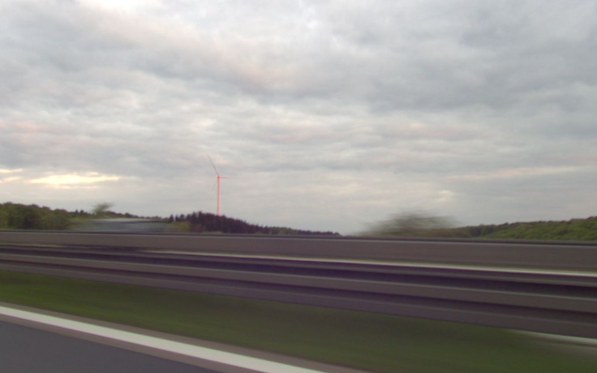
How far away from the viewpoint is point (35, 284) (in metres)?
10.8

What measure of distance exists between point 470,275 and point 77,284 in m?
6.61

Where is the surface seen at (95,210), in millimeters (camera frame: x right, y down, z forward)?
(-14614, 1716, 39944)

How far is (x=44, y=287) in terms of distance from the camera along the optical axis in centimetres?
1055

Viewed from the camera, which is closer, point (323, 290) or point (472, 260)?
point (472, 260)

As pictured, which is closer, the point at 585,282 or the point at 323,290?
the point at 585,282

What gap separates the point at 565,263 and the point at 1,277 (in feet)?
37.6

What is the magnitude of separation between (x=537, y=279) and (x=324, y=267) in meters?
2.97

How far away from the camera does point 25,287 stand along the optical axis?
10.7 meters

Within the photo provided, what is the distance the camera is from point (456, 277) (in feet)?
24.4

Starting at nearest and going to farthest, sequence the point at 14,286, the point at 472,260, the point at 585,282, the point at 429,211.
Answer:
the point at 472,260
the point at 585,282
the point at 14,286
the point at 429,211

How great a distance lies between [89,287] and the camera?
31.4 ft

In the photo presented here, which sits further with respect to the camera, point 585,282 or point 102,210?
point 102,210

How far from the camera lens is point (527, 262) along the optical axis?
16.5 ft

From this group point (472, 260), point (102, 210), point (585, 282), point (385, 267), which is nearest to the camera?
point (472, 260)

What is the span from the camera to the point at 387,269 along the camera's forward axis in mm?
8355

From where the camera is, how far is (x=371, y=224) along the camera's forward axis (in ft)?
83.6

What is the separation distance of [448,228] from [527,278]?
1866 centimetres

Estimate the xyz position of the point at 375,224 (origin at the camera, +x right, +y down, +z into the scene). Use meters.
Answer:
(3.43, 1.70, 25.46)

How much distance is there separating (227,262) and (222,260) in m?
0.66

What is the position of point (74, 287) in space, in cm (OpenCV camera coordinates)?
(-388, 170, 959)

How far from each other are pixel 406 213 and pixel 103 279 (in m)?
19.9

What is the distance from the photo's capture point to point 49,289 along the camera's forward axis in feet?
32.4
